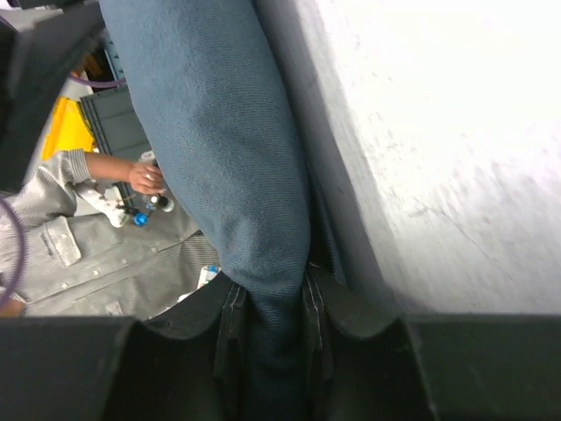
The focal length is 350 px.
### Depth estimate for the cloth @ x=237, y=176, please. [centimetres] No need to be exact. Write numbers in words.
eleven centimetres

### Depth estimate for the surface at x=382, y=120, please. [centimetres] No need to be exact. Write numbers in words.
eight centimetres

### Depth estimate for the surface at x=364, y=118, please. [centimetres] No need to be exact. Write numbers in words.
nine centimetres

### Depth estimate for the surface at x=179, y=242, please. [centimetres] No need to be exact. Write numbers in words.
ninety-six centimetres

### Depth estimate for the surface at x=247, y=331, please. [centimetres] No need to be exact. Write numbers in words.
ten centimetres

### Depth estimate for the surface at x=161, y=74, please. [centimetres] No need to be exact. Write numbers in words.
eleven centimetres

